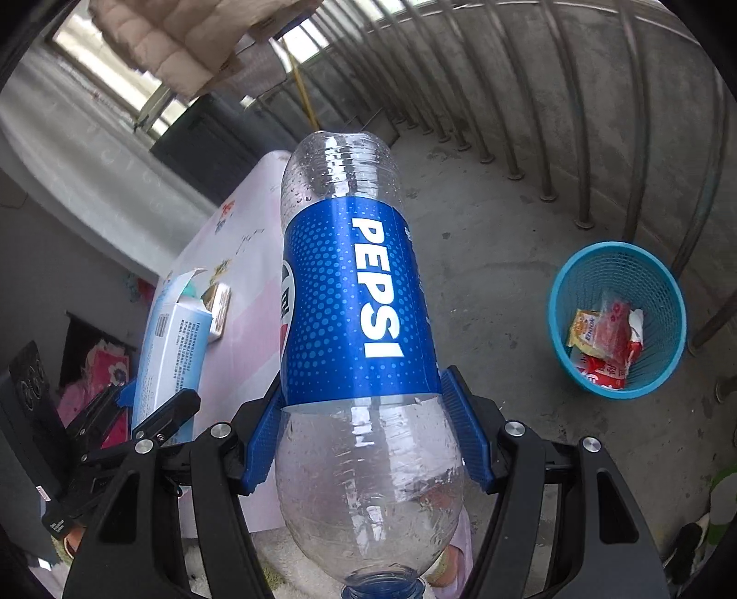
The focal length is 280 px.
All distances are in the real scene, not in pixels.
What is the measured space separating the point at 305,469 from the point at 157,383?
0.427 feet

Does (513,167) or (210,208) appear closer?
(513,167)

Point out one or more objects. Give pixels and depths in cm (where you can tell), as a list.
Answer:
- round turquoise plastic mesh basket (566,276)
- blue label (349,295): 9.2 cm
- quilted beige garment (184,41)

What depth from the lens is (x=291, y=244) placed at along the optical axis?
0.112m

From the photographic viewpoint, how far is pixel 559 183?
25.78 inches

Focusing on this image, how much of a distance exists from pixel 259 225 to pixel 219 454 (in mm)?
413

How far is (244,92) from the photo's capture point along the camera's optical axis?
1028 millimetres

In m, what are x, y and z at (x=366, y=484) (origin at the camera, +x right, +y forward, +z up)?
(0.000, 0.068, -0.050)

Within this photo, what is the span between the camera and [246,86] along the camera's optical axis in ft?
3.278

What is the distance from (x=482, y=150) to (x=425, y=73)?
1.142 feet

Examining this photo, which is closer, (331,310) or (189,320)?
(331,310)

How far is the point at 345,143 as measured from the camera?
127 millimetres

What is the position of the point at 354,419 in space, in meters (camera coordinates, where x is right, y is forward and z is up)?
(-0.003, 0.077, -0.033)

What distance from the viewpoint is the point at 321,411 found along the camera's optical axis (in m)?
0.080

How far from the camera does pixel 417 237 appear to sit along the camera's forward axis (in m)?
0.885

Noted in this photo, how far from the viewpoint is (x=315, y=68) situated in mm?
1179

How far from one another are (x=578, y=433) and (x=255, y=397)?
580 millimetres

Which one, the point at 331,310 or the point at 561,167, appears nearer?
the point at 331,310
